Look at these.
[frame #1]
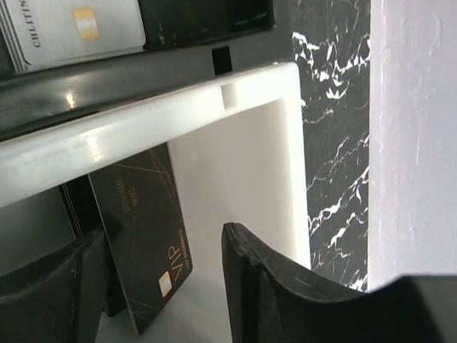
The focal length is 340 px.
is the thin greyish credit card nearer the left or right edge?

Left

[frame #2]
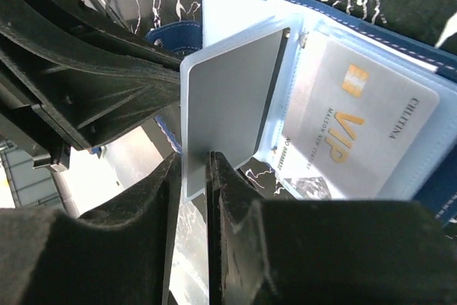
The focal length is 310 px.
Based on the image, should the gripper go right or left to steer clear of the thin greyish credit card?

Left

